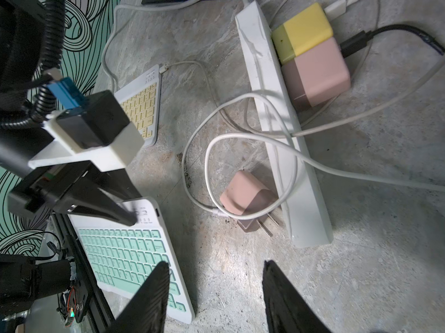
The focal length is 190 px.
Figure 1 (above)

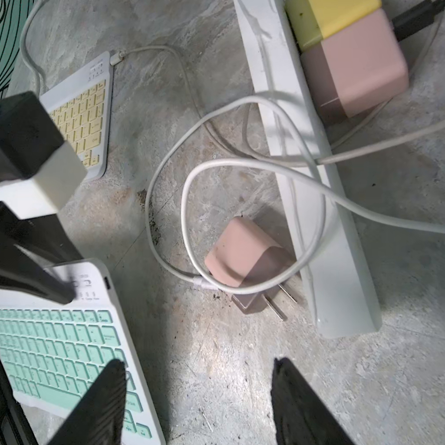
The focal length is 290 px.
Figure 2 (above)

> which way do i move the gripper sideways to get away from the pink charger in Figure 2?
left
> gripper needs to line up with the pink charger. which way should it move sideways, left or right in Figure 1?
right
